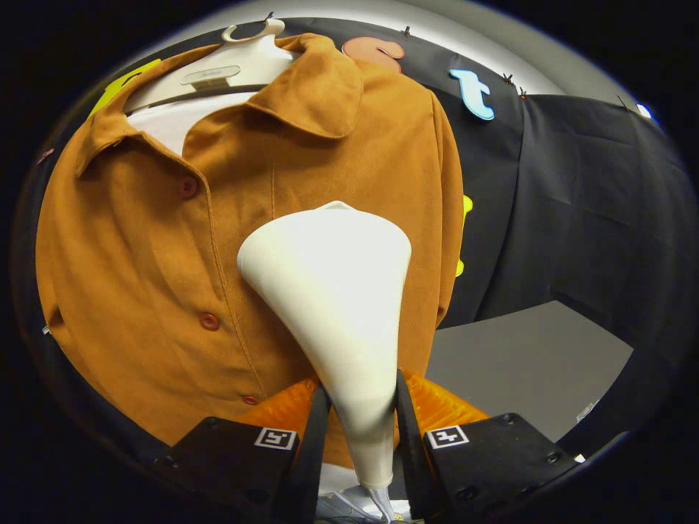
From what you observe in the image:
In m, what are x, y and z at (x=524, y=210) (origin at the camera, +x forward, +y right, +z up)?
(0.753, 0.700, 0.249)

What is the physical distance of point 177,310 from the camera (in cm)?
13.9

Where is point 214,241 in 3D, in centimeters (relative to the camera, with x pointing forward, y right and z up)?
(13.8, -8.8, 1.6)

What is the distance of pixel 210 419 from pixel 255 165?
0.529ft

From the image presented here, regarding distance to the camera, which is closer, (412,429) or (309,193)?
(412,429)

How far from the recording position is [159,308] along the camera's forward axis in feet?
0.44

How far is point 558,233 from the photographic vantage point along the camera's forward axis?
2.184 feet

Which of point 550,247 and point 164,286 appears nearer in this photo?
point 164,286

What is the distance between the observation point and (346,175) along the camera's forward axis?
157 millimetres

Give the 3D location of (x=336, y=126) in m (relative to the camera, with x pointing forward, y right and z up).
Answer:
(0.140, -0.010, 0.108)

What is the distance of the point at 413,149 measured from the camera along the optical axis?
172 millimetres

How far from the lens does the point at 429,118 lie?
172 mm

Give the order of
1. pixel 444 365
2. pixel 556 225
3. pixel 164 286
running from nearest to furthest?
pixel 164 286 < pixel 444 365 < pixel 556 225

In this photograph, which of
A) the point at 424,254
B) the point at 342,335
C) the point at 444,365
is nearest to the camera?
the point at 342,335

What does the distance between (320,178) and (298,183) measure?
0.01m

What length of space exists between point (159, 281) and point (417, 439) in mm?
187

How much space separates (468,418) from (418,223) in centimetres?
16.1

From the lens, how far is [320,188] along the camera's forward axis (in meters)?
0.15

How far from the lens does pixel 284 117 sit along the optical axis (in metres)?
0.12

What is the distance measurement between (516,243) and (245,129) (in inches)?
39.78

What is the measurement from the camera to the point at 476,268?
33.16 inches

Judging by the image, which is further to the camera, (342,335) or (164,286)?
(164,286)

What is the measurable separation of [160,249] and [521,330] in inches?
19.76
